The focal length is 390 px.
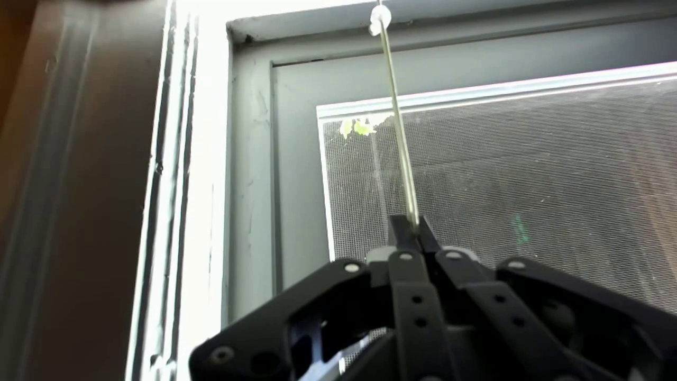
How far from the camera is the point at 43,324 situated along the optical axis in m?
0.18

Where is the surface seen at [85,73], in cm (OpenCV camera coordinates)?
(-15.2, -7.1, 23.1)

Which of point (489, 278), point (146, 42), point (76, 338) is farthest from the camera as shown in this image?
point (146, 42)

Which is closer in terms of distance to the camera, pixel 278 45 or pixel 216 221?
pixel 216 221

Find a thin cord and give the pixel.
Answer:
(399, 121)

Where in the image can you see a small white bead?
[381,17]

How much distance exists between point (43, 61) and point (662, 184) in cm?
40.8

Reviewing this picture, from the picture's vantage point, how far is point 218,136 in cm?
23.9

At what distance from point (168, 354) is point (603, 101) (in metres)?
0.32

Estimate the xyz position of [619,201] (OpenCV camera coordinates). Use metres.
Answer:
(0.192, 0.006, 0.268)

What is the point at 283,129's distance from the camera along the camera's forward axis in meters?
0.27

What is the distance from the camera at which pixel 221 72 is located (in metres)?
0.26

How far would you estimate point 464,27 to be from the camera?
0.27 meters

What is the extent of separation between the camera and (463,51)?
27.7 cm

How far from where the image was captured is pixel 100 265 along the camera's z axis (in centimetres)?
18.6

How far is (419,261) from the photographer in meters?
0.13

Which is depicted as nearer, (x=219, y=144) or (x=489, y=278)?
(x=489, y=278)

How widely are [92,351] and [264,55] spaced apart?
8.26 inches

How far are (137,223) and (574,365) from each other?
0.622 feet
